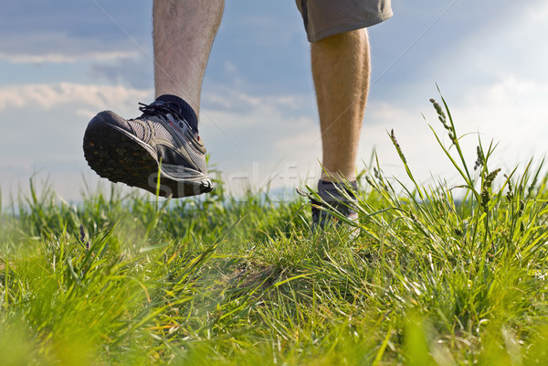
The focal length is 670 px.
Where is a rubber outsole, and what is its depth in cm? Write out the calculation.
Pixel: (133, 163)
Opposite edges: (84, 137), (209, 191)
Apparent span = √((209 - 84)² + (191 - 137)²) = 136 px
Actual span ≈ 23.1 cm
Distance = focal length · actual span / apparent span = 670 · 23.1 / 136 = 113.8 cm
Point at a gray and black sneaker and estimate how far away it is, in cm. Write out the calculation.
Pixel: (150, 149)
Opposite edges: (84, 134), (205, 161)
Apparent span = √((205 - 84)² + (161 - 134)²) = 124 px
Actual span ≈ 21.8 cm
Distance = focal length · actual span / apparent span = 670 · 21.8 / 124 = 117.8 cm
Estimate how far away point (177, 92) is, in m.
1.241
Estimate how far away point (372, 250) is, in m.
1.102
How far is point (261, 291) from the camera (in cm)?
106.6
